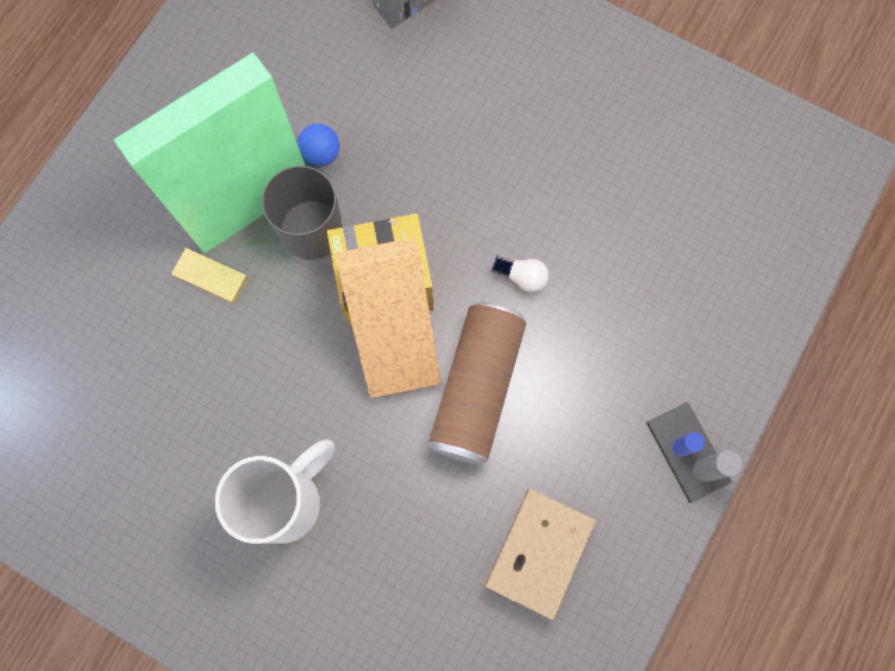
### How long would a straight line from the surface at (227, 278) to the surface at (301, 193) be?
10.4 centimetres

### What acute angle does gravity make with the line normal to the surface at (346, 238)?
0 deg

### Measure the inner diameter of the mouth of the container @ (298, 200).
6.1 centimetres

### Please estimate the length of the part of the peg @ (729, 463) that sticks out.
6.8 centimetres

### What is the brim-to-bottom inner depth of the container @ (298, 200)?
7.1 centimetres

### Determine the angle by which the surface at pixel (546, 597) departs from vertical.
90 deg

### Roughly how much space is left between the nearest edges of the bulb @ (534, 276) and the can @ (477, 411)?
2.9 centimetres

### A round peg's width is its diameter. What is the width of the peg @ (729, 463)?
2.0 centimetres

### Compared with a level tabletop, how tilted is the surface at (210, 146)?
90 deg

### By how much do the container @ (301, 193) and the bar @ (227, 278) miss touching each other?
4.5 centimetres

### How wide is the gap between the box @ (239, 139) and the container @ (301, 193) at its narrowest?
0.9 centimetres

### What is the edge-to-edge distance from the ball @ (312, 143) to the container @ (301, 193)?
2.8 centimetres

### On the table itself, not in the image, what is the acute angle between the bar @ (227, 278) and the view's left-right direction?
25 deg

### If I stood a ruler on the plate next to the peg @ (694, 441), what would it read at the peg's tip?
4.2 centimetres

